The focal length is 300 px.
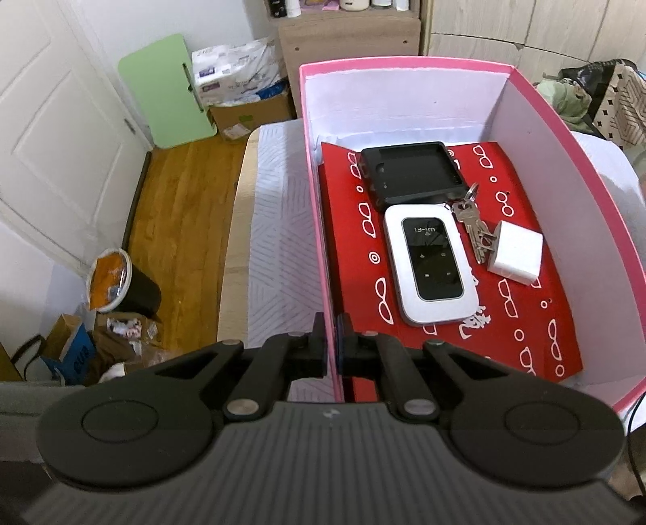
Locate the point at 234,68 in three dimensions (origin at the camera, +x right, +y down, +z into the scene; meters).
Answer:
(-0.354, -0.672, 0.935)

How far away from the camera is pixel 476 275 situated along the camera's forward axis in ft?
0.738

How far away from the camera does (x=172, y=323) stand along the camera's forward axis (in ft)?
3.235

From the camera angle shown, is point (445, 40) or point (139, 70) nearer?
point (445, 40)

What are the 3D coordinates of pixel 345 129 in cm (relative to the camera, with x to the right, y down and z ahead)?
(1.5, -11.8, 28.0)

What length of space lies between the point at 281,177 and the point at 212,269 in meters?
0.873

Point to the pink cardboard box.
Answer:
[319, 226]

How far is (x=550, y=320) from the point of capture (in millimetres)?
196

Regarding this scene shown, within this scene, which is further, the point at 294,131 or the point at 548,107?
the point at 294,131

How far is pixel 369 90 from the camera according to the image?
24.3 cm

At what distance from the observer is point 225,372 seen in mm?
79

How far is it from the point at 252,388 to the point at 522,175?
0.298 m

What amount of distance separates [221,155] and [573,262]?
1.404m

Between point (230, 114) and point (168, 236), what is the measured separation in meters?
0.586

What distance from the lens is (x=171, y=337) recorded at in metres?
0.962

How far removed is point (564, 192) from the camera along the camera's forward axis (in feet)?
0.629

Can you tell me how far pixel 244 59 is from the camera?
3.049ft

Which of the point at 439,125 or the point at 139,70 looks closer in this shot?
the point at 439,125
